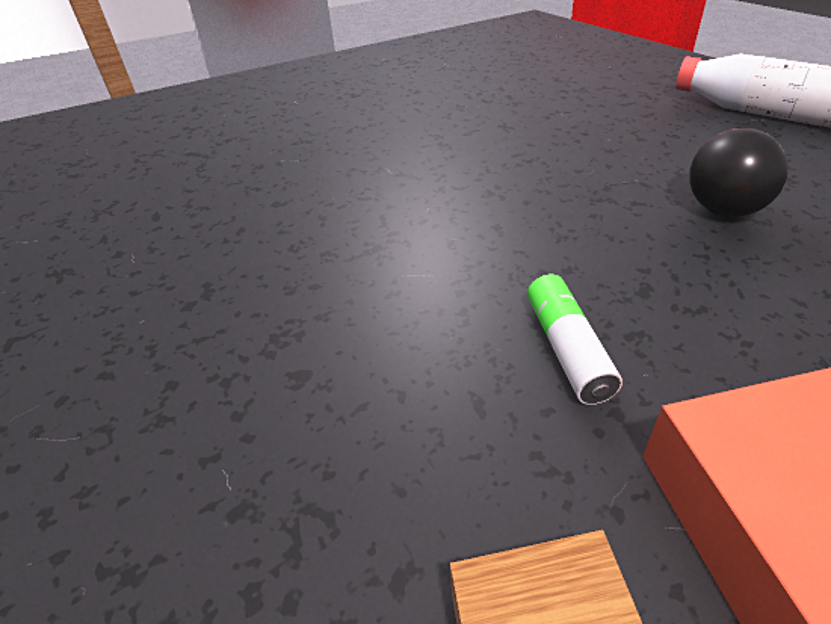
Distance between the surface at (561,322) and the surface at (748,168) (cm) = 16.6
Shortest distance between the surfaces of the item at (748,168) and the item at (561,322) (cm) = 12.8
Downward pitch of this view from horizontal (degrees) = 43
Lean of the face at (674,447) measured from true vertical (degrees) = 0
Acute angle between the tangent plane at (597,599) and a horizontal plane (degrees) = 0
